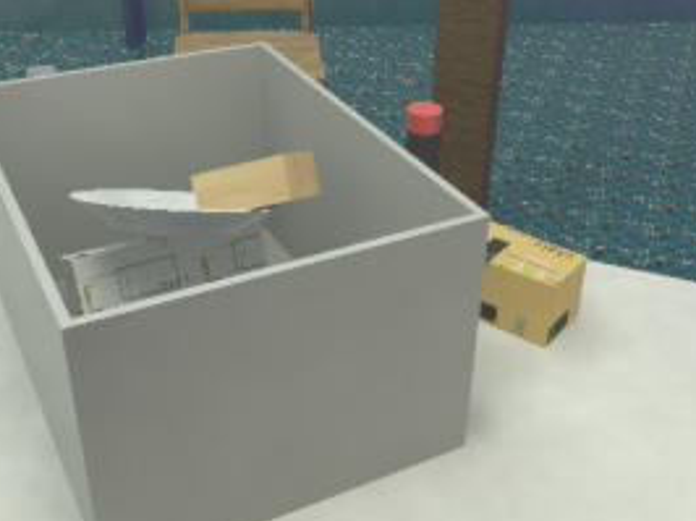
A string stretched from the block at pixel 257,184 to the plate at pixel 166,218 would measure 9 cm.
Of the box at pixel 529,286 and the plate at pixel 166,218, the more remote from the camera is the box.
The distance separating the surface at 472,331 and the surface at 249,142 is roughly 39 cm.
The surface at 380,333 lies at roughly 67 cm from the camera.
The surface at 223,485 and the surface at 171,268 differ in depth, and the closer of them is the surface at 223,485.
